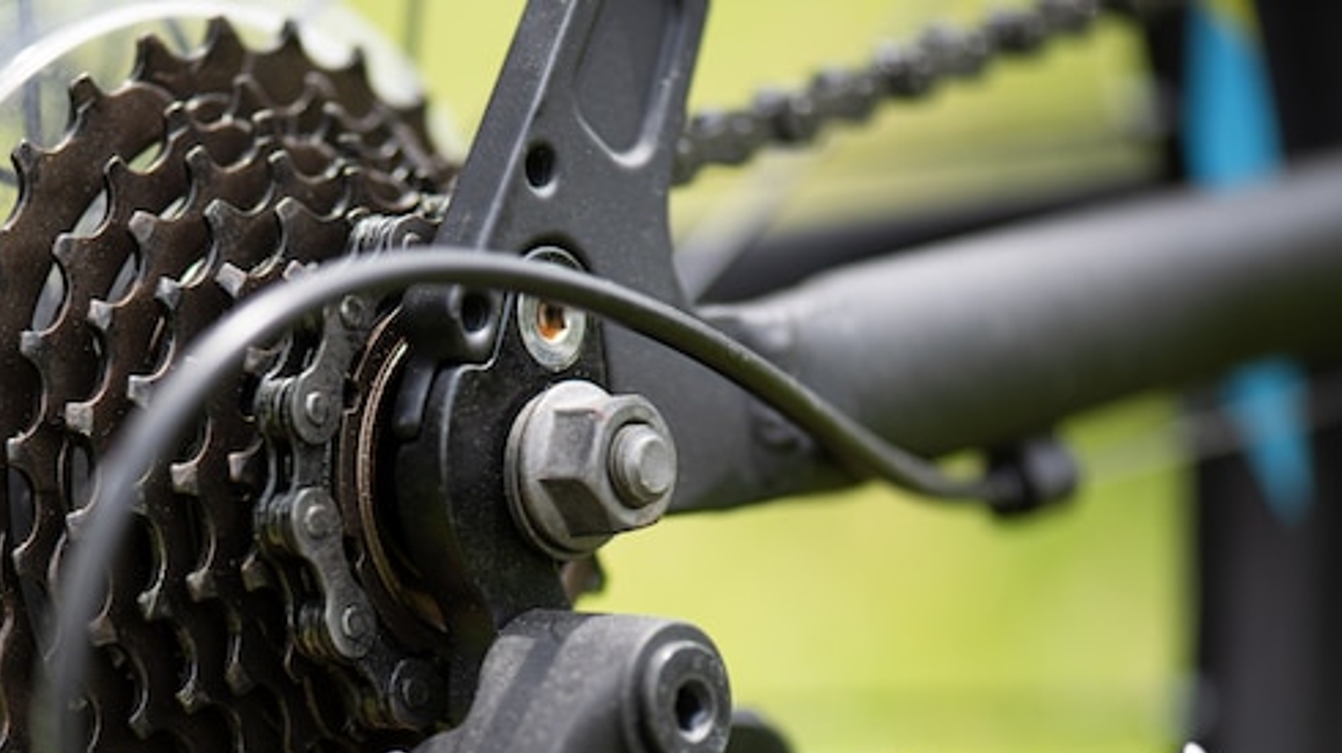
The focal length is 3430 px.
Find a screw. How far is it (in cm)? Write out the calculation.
Position in the image: (551, 321)
Endpoints: (546, 247), (554, 371)
Apparent size = √((554 − 546)² + (371 − 247)²) = 124 px
Actual size ≈ 1.4 cm
Depth = focal length × actual size / apparent size = 3430 × 1.4 / 124 = 38.7 cm
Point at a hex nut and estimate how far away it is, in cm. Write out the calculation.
Position in the image: (587, 466)
Endpoints: (518, 524), (655, 409)
Apparent size = √((655 − 518)² + (524 − 409)²) = 179 px
Actual size ≈ 2.0 cm
Depth = focal length × actual size / apparent size = 3430 × 2.0 / 179 = 38.3 cm
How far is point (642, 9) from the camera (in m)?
0.417
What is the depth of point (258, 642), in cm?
40.5
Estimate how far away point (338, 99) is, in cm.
44.7
